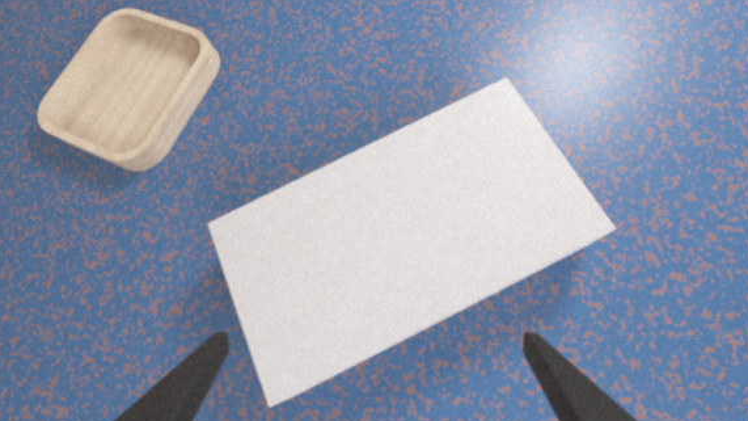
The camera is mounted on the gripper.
<question>Is the arm lined up on the box at pixel (400,238), give or take 0.05 m? True or false?</question>
<answer>True</answer>
<question>Relative to the gripper's current aim, how far over and up or down is the spot at (655,396) in m?</question>
<answer>0.158 right, then 0.105 down</answer>
<question>how much sideways and how much vertical for the gripper to target the tray at pixel (130,88)
(in m)</question>
<answer>0.205 left, then 0.059 up</answer>
<question>Does the spot at (100,105) appear on the left or right relative to the tool tip?</question>
<answer>left</answer>
<question>For the tool to point directly at the spot at (100,105), does it move up or down in the camera picture?</question>
<answer>up</answer>
<question>left or right for the spot at (316,207)</question>
<answer>left</answer>
